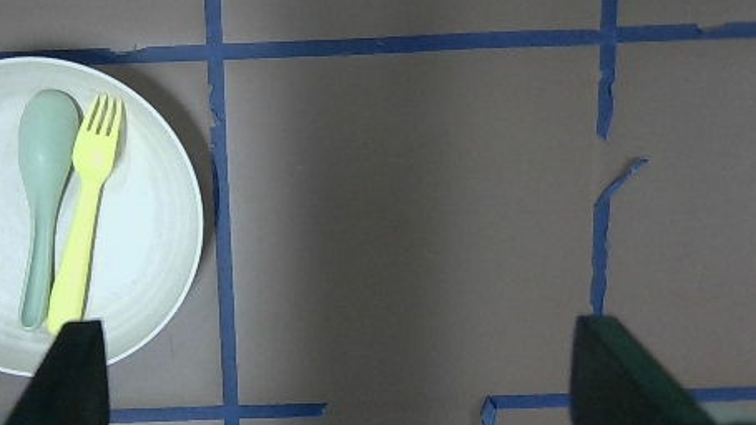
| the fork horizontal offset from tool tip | 12.8 cm to the left |
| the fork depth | 46.7 cm |
